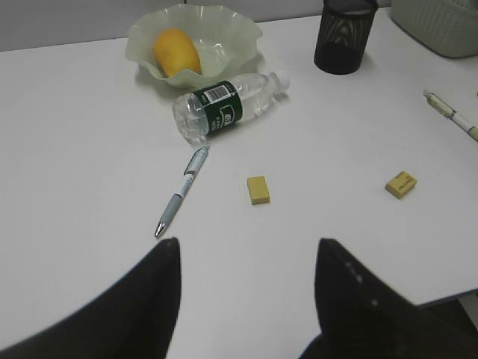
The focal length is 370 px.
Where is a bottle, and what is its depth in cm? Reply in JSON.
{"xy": [203, 111], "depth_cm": 46.4}
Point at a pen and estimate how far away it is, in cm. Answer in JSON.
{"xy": [199, 156], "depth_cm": 47.1}
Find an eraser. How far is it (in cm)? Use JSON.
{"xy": [256, 183], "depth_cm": 43.4}
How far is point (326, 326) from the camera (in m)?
0.11
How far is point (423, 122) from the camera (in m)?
0.53
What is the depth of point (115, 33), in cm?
66.1
